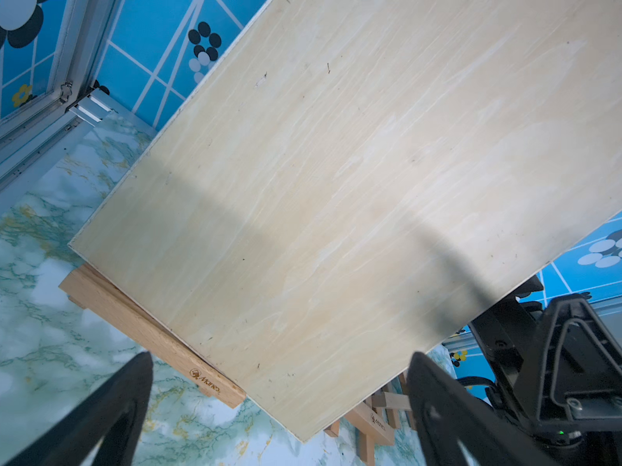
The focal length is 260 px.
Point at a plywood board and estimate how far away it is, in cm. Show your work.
Pixel: (398, 149)
Endpoints: (243, 34), (529, 275)
Span in the image = sqrt((529 - 243)^2 + (275 - 34)^2) = 374 px
Real span: about 26.7 cm
Distance from the camera = focal length * real span / span in the image = 260 * 26.7 / 374 = 18.6 cm
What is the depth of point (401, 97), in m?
0.171
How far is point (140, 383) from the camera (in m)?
0.089
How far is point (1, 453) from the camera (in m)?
0.186
